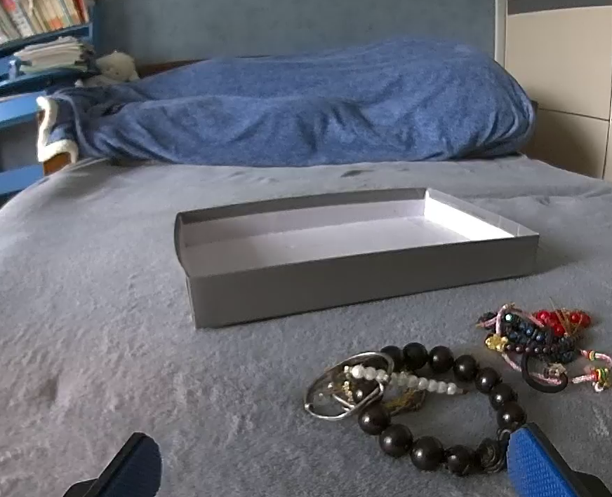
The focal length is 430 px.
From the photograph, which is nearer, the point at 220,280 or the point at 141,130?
the point at 220,280

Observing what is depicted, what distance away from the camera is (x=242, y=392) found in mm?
207

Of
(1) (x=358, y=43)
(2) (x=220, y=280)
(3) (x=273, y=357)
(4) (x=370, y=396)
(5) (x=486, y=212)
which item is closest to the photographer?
(4) (x=370, y=396)

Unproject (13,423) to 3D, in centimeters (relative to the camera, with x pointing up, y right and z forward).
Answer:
(-8.4, -15.7, 17.6)

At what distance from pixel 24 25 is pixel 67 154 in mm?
946

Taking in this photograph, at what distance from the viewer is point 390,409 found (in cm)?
18.9

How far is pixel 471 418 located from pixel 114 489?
0.161m

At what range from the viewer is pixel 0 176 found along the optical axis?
1534 millimetres

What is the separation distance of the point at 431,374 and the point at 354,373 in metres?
0.046

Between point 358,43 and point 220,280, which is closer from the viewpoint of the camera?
point 220,280

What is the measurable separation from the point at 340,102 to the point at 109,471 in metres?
1.184

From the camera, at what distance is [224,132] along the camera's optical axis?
108.6 centimetres

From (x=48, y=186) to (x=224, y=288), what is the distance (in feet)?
2.062

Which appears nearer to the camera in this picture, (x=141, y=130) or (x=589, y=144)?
(x=141, y=130)

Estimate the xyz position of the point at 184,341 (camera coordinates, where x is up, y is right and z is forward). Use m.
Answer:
(-0.057, -0.076, 0.259)

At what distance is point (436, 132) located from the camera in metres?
1.103

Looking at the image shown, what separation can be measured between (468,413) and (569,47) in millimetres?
1938

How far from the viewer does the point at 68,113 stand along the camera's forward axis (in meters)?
0.967

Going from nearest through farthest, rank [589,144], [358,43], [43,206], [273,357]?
[273,357] < [43,206] < [589,144] < [358,43]

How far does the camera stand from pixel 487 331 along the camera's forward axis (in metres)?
0.255

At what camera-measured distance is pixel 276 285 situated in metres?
0.272

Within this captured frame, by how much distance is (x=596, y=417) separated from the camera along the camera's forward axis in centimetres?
16.6

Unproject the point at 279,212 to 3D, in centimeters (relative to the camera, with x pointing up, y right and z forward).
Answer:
(3.9, -2.8, 45.4)
